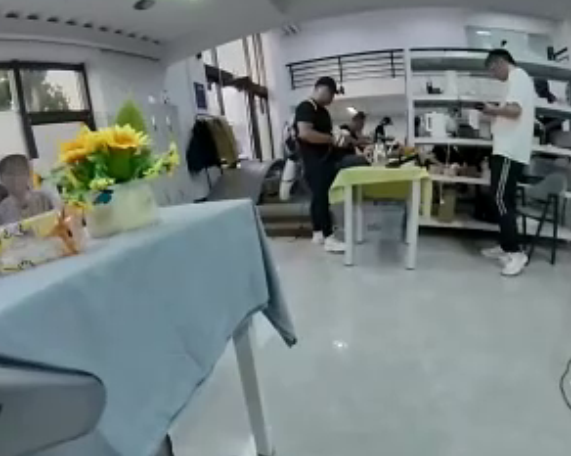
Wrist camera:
**How much distance lies between the spot at <444, 147> and the spot at <313, 134>, point to point (m)? Round it.**
1.5

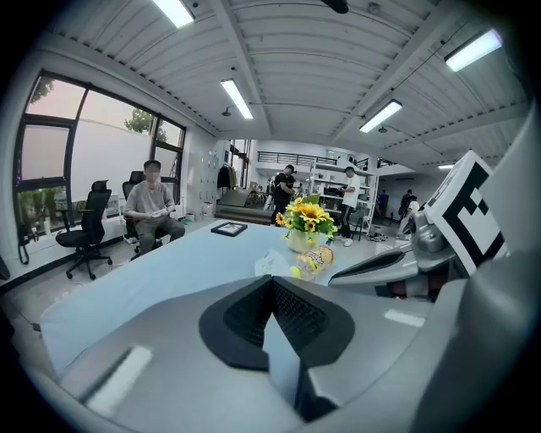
**How much distance lies between the spot at <334, 207> and the spot at <203, 123>, point to point (m)? Round it.**
4.5

